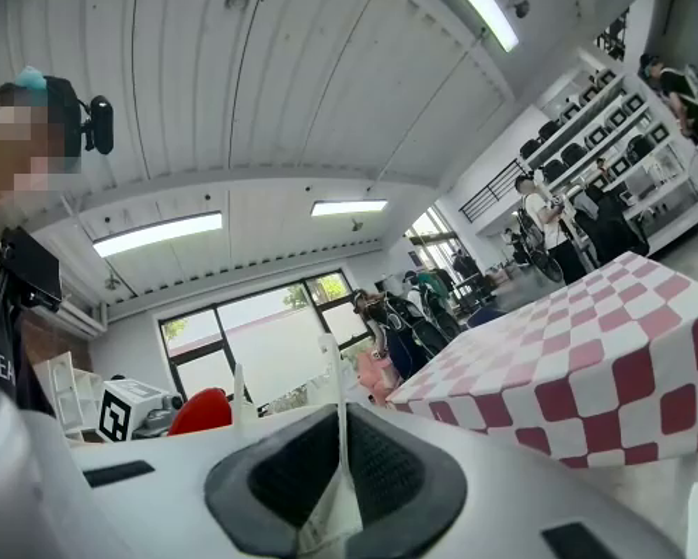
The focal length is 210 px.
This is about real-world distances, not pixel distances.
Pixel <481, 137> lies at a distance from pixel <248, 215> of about 3.73 m.
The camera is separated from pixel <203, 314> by 3.07 m.
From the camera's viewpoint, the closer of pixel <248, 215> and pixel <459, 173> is pixel <248, 215>.
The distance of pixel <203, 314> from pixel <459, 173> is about 5.06 m.
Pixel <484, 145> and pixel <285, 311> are 4.47 m apart.
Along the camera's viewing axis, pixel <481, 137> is 2.84 m out.
